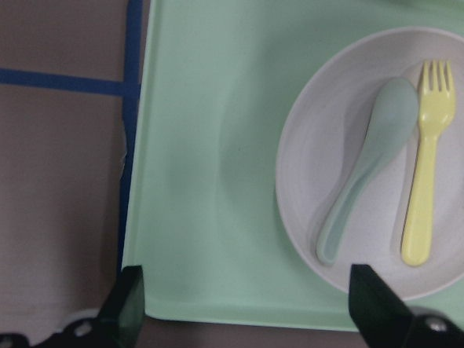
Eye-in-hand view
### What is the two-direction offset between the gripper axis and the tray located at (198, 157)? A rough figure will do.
0.03 m to the left; 0.04 m up

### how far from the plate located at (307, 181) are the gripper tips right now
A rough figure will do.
About 0.12 m

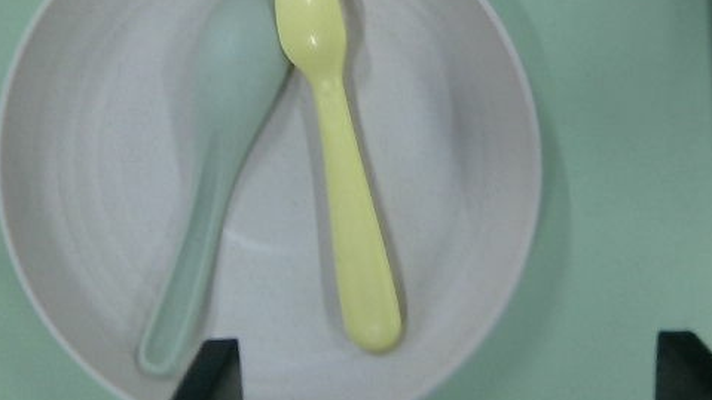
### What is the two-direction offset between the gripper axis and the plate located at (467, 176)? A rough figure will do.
0.02 m to the right; 0.02 m up

